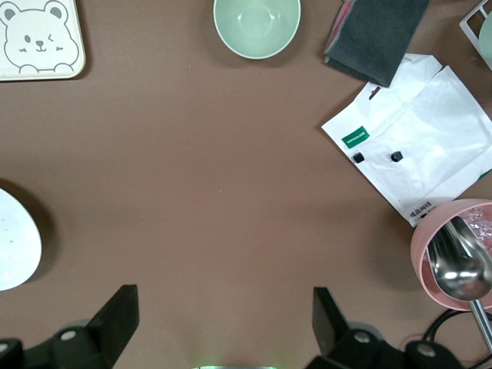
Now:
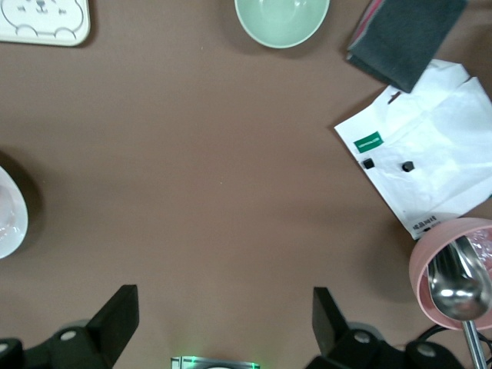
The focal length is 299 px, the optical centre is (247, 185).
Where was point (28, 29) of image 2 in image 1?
[30, 67]
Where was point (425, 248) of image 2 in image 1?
[422, 234]
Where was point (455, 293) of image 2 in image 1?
[459, 274]
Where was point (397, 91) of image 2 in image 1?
[376, 86]
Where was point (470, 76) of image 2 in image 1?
[442, 65]
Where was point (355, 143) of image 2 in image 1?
[343, 139]
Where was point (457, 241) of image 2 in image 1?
[453, 223]
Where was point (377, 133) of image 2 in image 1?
[362, 128]
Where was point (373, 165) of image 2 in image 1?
[363, 159]
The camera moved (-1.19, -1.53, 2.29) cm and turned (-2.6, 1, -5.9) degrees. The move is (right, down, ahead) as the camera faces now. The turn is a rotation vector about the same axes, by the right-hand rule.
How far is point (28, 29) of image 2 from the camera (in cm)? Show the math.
Same point in image 1: (30, 67)
Lens distortion: small
With the camera's turn undone = (30, 67) rotated by (2.6, -1, 5.9) degrees = (32, 26)
Parallax in x = 32 − 28 = 4 px, too small to triangulate
Estimated depth ≈ 43.4 cm
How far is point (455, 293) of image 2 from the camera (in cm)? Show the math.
Same point in image 1: (459, 274)
Lens distortion: small
With the camera's turn undone = (459, 274) rotated by (2.6, -1, 5.9) degrees = (439, 279)
Parallax in x = 439 − 455 = -16 px
Pixels from centre = 439 − 247 = 192 px
Depth = (focal length × move right − pixels from centre × move ahead) ÷ parallax = (299 × (-1.19) − 192 × 2.29) ÷ (-16) = (-355.81 − 439.68) ÷ (-16) = -795.49 ÷ (-16) = 49.7 cm
